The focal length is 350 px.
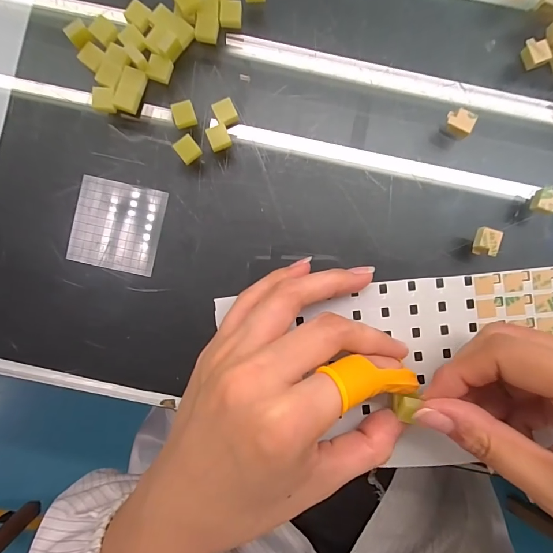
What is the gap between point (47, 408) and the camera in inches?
54.87

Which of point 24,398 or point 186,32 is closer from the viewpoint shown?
point 186,32

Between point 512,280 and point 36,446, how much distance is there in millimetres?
1772

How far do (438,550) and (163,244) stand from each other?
2.381m

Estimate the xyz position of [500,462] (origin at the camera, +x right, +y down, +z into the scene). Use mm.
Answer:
(84, 70, 130)

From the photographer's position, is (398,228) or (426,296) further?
(398,228)

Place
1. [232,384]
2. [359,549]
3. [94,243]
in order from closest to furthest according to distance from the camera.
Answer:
[232,384] < [359,549] < [94,243]

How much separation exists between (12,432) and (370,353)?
1.649 m

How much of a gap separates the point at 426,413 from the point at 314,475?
5.2 cm

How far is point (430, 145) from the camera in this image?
83.3 cm

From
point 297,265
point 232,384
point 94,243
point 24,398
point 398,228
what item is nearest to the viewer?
point 232,384

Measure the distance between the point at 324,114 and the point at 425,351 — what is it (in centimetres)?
79.0

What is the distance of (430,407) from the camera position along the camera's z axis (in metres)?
0.141

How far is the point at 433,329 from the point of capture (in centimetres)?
17.6

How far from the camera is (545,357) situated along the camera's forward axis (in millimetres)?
126

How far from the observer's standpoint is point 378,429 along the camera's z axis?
0.154m

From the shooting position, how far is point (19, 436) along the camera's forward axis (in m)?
1.329

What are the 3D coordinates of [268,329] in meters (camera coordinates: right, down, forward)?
(-0.003, 0.023, 0.146)

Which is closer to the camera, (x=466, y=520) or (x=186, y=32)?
(x=186, y=32)

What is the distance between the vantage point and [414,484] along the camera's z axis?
0.924ft

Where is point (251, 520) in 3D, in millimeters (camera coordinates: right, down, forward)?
(-10, 94, 133)

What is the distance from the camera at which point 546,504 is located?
0.122 metres

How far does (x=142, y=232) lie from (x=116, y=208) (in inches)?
9.15
